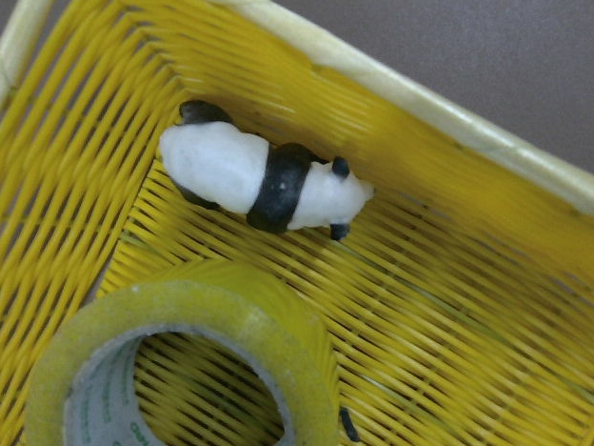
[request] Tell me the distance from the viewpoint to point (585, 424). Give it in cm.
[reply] approximately 17.7 cm
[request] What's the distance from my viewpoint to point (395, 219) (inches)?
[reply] approximately 7.4 in
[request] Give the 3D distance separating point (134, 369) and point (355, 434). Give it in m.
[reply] approximately 0.103 m
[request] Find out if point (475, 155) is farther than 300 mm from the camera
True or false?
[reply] false
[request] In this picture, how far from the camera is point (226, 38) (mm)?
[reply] approximately 148 mm
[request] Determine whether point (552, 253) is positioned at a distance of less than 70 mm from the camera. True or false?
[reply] false
